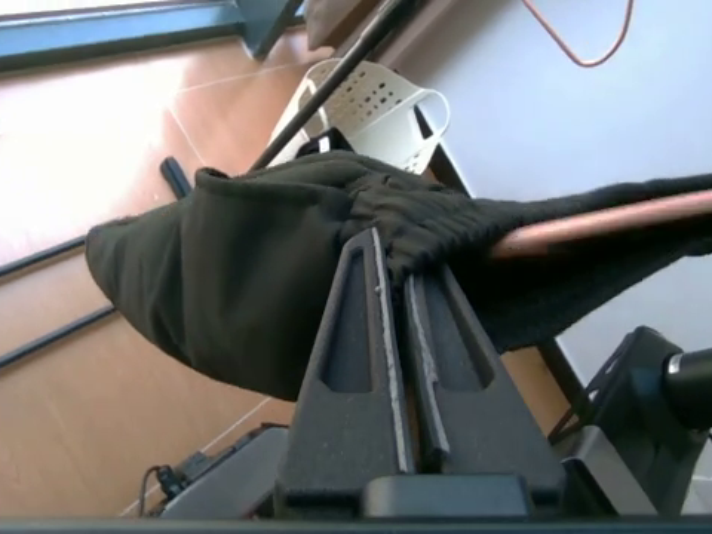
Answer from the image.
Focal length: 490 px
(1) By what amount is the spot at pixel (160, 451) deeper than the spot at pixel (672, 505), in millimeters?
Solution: 509
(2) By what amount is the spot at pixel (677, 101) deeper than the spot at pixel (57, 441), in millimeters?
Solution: 250
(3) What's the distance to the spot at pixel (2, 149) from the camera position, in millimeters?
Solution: 1030
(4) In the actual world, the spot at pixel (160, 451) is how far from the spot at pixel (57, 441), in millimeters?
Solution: 199
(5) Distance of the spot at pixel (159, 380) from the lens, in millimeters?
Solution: 1062
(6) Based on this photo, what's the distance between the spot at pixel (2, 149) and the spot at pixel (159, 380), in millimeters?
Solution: 613
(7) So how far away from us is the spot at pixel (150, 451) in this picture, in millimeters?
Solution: 1007
